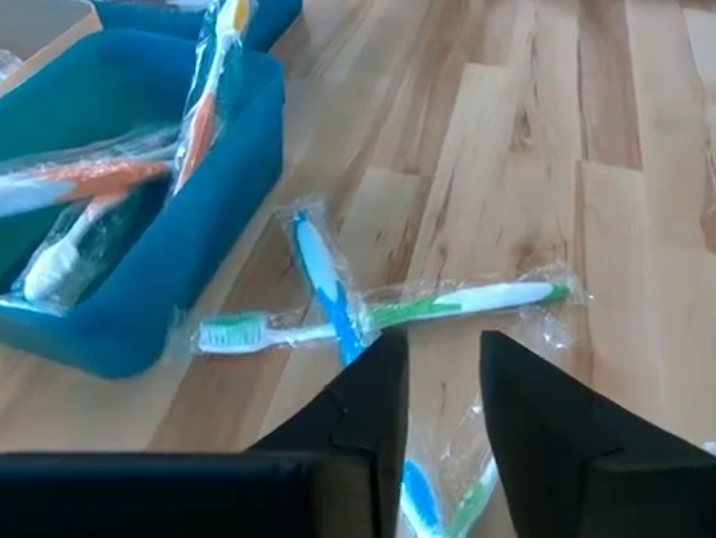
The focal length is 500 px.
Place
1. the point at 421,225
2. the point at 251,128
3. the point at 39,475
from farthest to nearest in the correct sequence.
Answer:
the point at 421,225
the point at 251,128
the point at 39,475

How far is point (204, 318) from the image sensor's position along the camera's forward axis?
0.257 meters

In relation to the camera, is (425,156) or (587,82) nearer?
(425,156)

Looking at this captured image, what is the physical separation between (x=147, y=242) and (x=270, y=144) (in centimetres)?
11.0

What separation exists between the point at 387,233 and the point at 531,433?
225 millimetres

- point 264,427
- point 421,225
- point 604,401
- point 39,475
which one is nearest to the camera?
point 39,475

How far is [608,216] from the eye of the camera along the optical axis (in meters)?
0.292

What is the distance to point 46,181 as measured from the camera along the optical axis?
0.234 m

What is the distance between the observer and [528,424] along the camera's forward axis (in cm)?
7.0

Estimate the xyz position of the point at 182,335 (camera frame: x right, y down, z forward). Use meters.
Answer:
(-0.086, 0.033, 0.252)

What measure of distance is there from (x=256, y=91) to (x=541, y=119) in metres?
0.202

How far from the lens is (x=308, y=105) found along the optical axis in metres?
0.370

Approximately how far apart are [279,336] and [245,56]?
0.158 meters

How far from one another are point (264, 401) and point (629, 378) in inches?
6.74

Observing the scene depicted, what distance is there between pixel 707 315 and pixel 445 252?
14.2 cm

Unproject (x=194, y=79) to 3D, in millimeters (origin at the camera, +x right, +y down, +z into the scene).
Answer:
(-89, -104, 281)

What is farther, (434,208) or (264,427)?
(434,208)

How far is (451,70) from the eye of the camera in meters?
0.396

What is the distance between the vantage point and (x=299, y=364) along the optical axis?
23.9 cm

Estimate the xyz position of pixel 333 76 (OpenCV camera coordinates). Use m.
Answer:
(-0.019, -0.151, 0.393)

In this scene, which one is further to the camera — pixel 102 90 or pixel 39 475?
pixel 102 90

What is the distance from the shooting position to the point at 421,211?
0.299m

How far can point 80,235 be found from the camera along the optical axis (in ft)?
0.714
